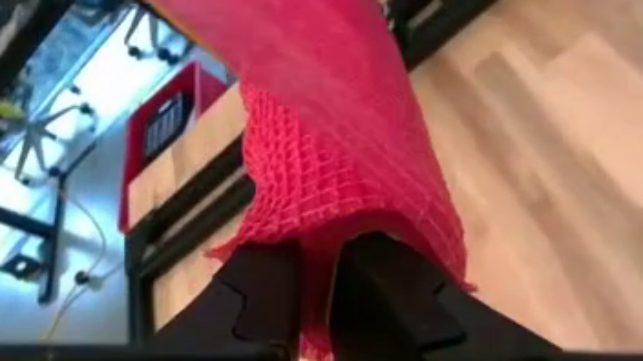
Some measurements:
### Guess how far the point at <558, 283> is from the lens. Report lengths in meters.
Its depth is about 0.380 metres.

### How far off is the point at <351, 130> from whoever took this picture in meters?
Roughly 0.101 metres.

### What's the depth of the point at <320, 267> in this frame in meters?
Looks like 0.096 metres.

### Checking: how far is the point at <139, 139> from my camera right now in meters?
I'd say 2.273 metres.

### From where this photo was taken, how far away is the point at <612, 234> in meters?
Depth: 0.370 metres.

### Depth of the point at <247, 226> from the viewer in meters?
Around 0.095 metres.

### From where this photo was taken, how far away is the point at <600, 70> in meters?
Looks like 0.412 metres.

